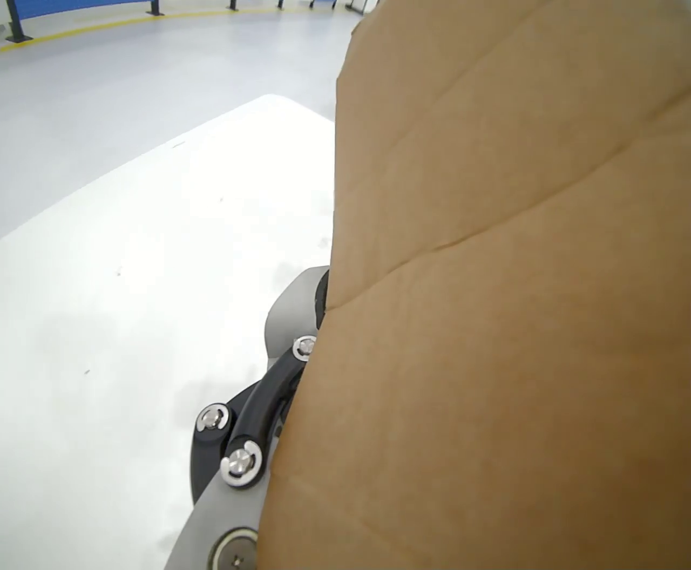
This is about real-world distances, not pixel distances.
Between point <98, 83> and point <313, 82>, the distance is 1919 mm.
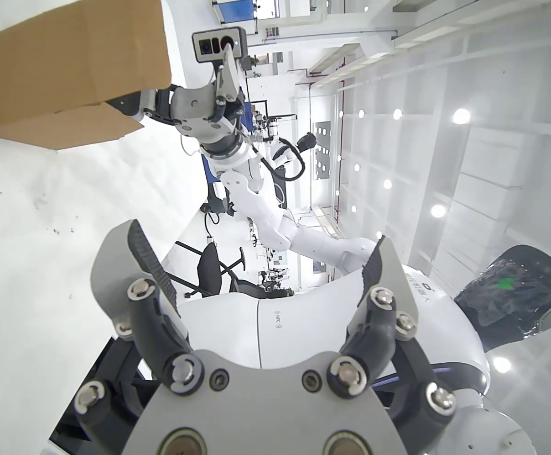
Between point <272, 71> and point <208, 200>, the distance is 5362 mm.
